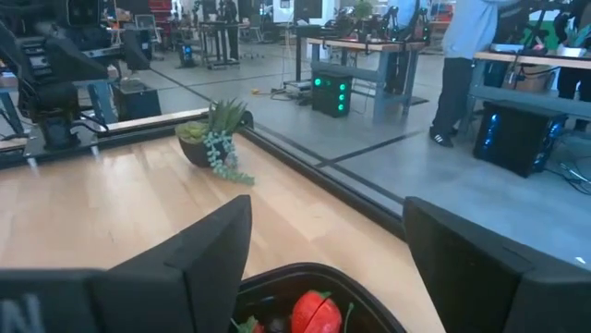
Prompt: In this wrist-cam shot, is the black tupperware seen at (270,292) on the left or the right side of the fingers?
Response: Left, no doubt.

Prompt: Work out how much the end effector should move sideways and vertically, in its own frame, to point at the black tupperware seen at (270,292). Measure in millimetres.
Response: Move the gripper 33 mm left and 152 mm down.

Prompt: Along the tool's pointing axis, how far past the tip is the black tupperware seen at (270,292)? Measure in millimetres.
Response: Looks like 121 mm.

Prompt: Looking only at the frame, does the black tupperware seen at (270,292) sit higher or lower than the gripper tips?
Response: The black tupperware seen at (270,292) is lower in the frame.

